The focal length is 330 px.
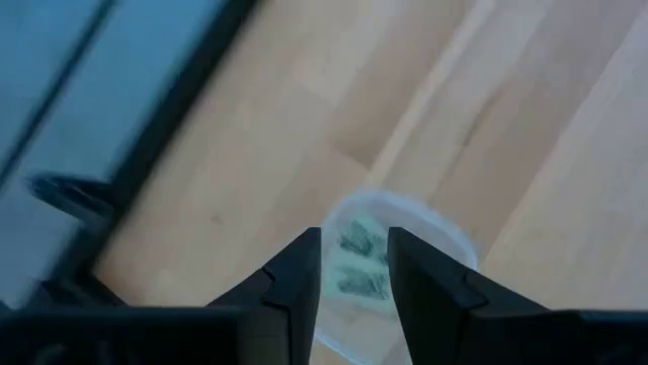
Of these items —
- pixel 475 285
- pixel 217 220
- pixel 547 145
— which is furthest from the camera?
pixel 217 220

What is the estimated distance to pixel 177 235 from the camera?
259 mm

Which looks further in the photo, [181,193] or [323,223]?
[181,193]

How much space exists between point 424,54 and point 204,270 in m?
0.230

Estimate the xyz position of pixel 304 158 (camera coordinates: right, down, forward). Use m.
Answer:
(-0.017, -0.020, 0.245)

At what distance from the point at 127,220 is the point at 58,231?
0.053m

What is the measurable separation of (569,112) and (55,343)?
0.870ft

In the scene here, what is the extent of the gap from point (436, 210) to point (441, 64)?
0.341 feet

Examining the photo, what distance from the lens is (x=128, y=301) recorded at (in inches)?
10.27

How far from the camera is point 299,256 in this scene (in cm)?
8.1

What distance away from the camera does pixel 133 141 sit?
0.272 meters

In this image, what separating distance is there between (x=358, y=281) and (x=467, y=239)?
7.7 cm

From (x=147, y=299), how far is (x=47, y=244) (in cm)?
9.7

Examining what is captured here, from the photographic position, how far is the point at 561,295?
0.653 feet

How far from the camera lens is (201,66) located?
265 mm

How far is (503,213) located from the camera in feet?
0.695

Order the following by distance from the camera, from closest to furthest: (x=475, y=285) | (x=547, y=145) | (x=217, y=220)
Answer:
1. (x=475, y=285)
2. (x=547, y=145)
3. (x=217, y=220)

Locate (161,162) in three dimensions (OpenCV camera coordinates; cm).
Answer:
(-13.8, -1.9, 27.1)

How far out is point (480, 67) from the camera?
0.227 metres

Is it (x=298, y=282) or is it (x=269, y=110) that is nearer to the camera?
(x=298, y=282)

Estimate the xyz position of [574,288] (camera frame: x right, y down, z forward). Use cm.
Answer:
(15.1, 6.3, 19.8)

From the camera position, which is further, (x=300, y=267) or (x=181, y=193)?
(x=181, y=193)

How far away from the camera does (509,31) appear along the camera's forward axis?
0.741 ft
